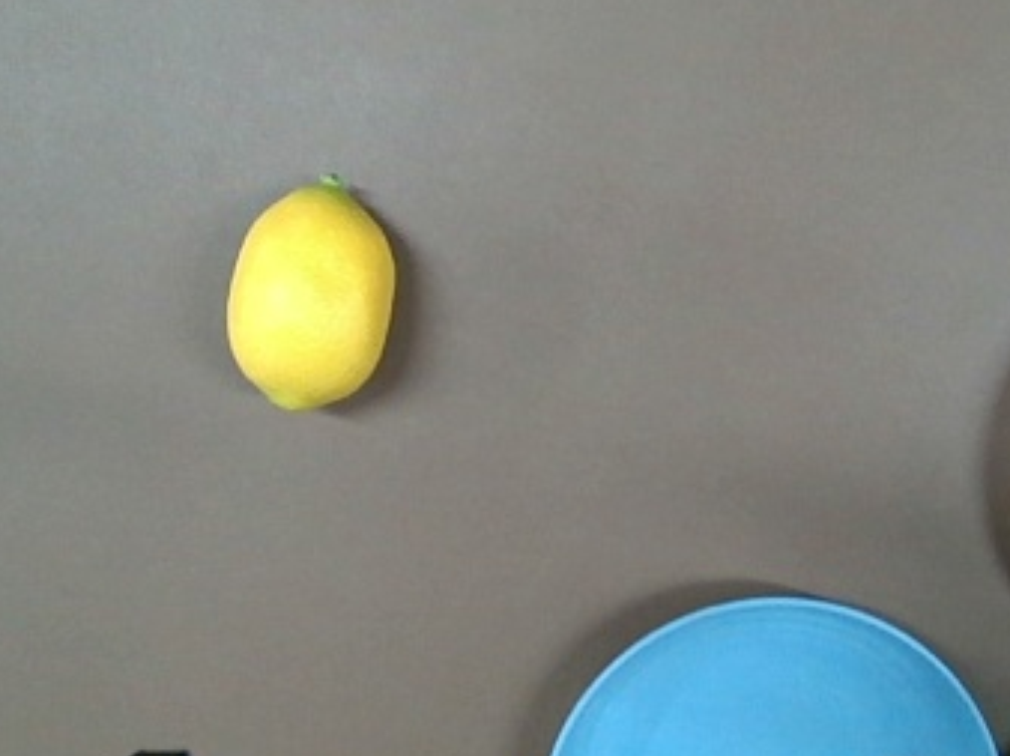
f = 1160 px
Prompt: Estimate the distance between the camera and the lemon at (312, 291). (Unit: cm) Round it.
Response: ~43 cm

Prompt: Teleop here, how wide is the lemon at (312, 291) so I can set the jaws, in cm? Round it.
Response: ~6 cm

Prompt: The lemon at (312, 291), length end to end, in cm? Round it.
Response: ~9 cm

